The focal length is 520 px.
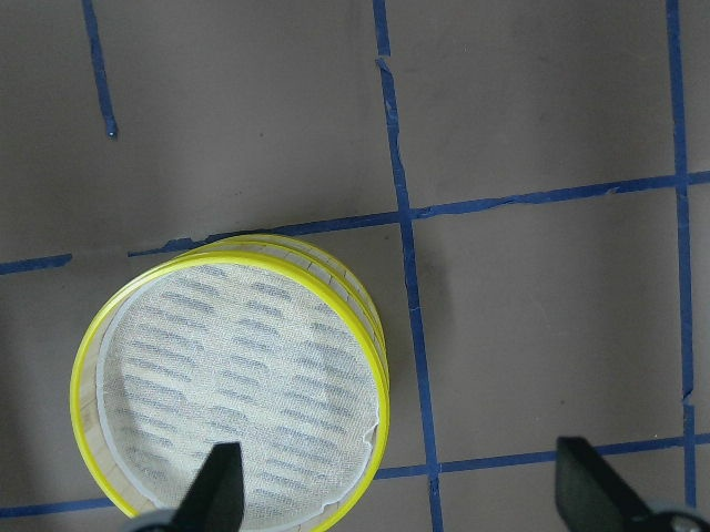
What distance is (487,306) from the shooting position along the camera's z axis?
0.46 metres

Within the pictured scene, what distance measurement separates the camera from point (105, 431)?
0.39 meters

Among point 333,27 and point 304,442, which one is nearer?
point 304,442

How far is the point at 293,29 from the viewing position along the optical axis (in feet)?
1.41

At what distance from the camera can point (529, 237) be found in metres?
0.45

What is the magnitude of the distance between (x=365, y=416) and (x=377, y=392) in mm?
39

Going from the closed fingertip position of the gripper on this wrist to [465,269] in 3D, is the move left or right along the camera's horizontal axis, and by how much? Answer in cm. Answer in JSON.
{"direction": "right", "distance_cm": 8.4}

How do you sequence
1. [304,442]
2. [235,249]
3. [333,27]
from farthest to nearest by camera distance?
[333,27] > [304,442] > [235,249]

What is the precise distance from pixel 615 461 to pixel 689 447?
0.07 metres

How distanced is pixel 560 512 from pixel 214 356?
11.46 inches

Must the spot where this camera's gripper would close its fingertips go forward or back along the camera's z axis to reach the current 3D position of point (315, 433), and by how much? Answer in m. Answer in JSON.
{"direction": "forward", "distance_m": 0.229}

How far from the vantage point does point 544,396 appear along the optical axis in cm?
47.1

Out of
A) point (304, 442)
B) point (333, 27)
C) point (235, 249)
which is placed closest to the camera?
point (235, 249)

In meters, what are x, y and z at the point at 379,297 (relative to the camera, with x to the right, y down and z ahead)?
(0.020, 0.028, 0.462)

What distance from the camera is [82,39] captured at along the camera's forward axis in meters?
0.44

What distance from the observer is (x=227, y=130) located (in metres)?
0.44

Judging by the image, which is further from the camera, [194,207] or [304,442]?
[194,207]

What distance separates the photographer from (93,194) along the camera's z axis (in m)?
0.46

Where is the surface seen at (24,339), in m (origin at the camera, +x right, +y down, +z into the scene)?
(-0.310, 0.069, 0.479)

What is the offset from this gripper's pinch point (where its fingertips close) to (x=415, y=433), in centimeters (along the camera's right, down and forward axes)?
(4.2, 9.9, 32.1)

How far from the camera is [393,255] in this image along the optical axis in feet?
1.50

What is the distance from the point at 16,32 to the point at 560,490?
0.53 m

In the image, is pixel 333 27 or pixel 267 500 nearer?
pixel 267 500

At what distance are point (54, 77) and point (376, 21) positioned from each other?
0.28m

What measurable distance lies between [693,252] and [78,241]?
544 millimetres

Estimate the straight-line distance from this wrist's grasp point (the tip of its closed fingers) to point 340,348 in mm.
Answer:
211

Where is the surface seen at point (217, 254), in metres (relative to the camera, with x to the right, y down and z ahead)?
(-0.093, -0.008, 0.346)
